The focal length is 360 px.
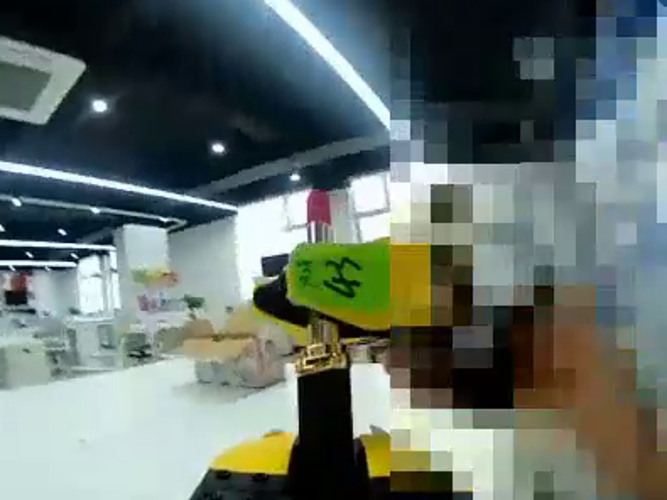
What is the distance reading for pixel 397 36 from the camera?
2.529 m

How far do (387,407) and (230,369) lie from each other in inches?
16.86

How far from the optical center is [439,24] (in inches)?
94.31

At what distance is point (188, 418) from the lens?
587 mm

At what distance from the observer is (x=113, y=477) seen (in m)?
0.325

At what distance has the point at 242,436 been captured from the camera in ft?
1.616

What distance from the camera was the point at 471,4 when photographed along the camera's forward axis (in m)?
2.121

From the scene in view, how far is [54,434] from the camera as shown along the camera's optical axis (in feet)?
1.395

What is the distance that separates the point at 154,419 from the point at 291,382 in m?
0.352

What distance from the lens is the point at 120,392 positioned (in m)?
0.756

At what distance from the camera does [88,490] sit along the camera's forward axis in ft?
0.912

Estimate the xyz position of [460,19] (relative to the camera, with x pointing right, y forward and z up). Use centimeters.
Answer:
(102.8, 231.1, 187.2)

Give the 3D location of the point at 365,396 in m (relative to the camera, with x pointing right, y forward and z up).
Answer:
(0.065, 0.665, -0.290)

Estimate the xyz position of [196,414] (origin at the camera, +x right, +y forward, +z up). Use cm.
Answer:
(-26.5, 60.2, -31.8)
